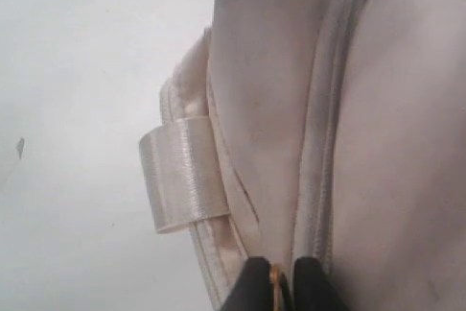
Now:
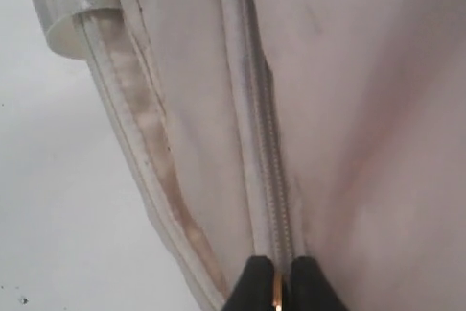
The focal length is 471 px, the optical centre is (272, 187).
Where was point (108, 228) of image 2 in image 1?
out of view
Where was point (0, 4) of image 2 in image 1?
[117, 140]
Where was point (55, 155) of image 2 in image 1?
[151, 283]
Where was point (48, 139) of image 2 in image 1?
[146, 267]
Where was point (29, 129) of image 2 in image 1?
[130, 256]
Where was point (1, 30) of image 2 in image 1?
[115, 163]
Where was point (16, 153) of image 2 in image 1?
[117, 278]
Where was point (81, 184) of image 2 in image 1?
out of view
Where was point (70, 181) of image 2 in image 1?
[162, 310]
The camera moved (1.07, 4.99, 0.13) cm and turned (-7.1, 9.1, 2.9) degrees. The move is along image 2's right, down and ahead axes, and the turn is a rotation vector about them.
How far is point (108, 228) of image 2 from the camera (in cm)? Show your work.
In image 1: out of view, so can't triangulate
Depth ≈ 29.8 cm
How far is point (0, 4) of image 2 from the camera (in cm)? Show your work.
In image 1: (117, 140)
Lens distortion: small
With the camera's turn undone = (117, 140) rotated by (7.1, -9.1, -2.9) degrees = (20, 85)
Disparity in y = 85 - 4 = 81 px
Pixels from centre = 85 - 187 = -102 px
Depth = (focal length * move down - pixels from centre * move ahead) / disparity = (471 * 4.99 - (-102) * 0.13) / 81 = (2350.29 - (-13.26)) / 81 = 2363.55 / 81 = 29.2 cm
